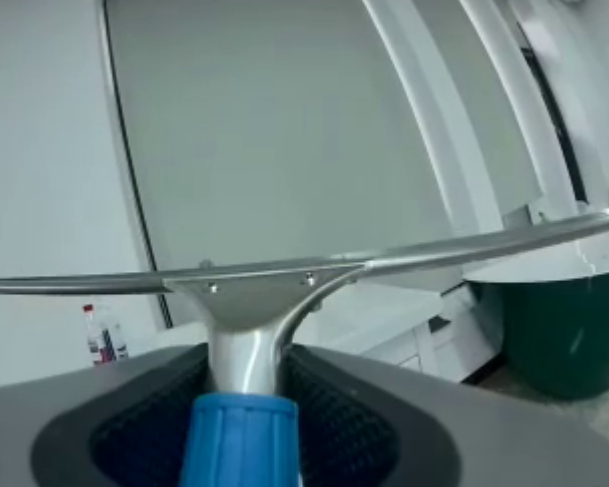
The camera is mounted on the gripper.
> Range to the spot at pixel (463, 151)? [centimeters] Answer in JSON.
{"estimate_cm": 158}
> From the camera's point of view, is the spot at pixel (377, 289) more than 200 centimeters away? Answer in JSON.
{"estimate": false}
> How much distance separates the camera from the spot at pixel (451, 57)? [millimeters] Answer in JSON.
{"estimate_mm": 1853}
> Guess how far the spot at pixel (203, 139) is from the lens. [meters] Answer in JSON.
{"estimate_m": 1.27}
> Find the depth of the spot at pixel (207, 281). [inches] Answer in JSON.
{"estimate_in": 5}
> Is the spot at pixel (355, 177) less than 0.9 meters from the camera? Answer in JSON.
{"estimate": false}
